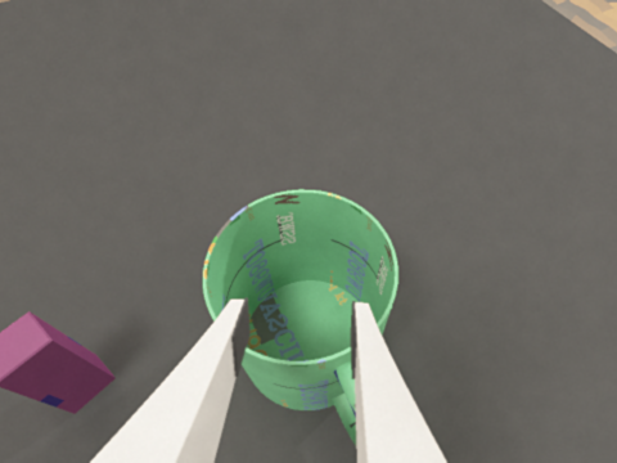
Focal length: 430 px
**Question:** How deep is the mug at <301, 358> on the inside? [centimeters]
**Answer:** about 10.0 centimeters

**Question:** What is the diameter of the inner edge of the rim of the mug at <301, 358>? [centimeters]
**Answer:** about 8.4 centimeters

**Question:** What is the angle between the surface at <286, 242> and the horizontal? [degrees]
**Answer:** about 90°

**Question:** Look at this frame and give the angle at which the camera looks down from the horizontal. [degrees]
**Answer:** about 58°

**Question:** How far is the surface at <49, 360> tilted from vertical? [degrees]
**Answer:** about 0°

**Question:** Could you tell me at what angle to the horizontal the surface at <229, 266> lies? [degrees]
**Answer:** about 90°

